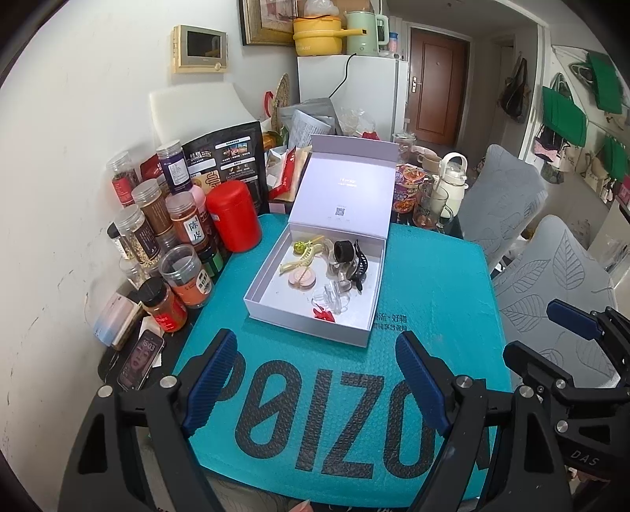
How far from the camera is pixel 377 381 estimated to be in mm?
346

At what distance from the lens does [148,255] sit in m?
0.381

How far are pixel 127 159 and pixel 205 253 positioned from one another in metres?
0.273

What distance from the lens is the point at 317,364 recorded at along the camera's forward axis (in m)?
0.374

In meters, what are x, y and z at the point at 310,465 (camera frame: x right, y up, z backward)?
(-0.004, -0.281, -0.257)

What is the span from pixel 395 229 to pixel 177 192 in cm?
52.1

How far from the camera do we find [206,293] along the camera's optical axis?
0.454m

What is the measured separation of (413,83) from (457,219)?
3443 millimetres

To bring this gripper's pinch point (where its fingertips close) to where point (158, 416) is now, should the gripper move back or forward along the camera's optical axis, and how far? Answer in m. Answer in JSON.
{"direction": "back", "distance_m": 0.076}

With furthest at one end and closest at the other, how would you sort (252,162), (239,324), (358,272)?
(252,162), (358,272), (239,324)

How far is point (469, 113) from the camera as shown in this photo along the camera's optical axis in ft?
7.950

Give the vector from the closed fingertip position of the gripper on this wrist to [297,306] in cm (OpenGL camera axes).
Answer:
(-3.1, -4.0, -32.0)

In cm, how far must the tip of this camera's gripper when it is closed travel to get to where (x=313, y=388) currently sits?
26.6

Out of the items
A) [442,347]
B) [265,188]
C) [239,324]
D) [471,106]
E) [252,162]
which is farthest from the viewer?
[471,106]

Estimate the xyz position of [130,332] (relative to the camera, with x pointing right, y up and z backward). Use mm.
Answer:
(-405, -144, -406)

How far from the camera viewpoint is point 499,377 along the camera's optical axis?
0.311 metres

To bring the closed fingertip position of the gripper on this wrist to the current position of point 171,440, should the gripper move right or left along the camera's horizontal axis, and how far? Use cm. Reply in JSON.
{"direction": "left", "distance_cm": 4.1}

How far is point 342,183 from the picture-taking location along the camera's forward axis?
1.779 feet

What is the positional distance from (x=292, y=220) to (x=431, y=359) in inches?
18.97

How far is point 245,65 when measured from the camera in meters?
0.623

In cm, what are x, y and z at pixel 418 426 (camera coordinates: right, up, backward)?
(16.1, -24.5, -28.7)

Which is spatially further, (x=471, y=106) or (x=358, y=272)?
(x=471, y=106)

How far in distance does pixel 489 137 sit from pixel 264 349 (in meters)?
3.243

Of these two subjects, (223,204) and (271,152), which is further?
(271,152)

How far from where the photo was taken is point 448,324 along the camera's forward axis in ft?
1.324

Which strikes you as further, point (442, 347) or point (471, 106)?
point (471, 106)

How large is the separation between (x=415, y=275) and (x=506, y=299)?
287 millimetres
